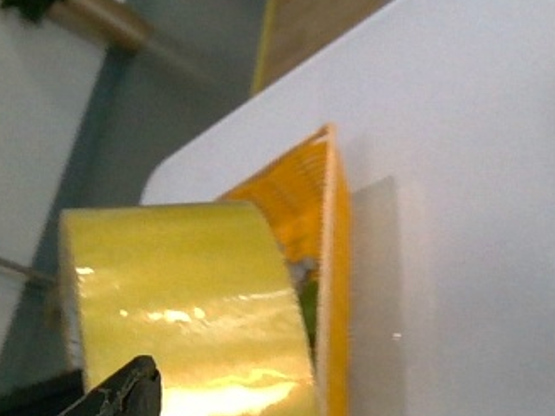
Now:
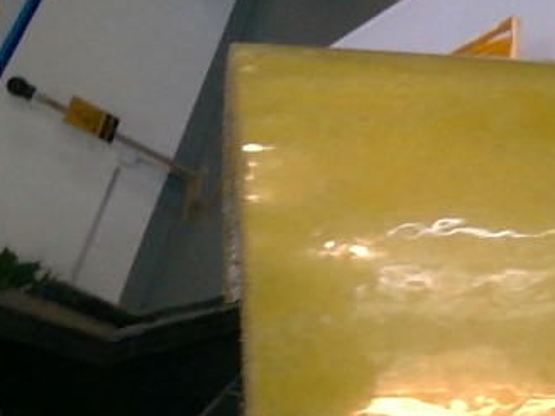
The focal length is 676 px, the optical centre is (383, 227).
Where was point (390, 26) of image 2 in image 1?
[232, 129]
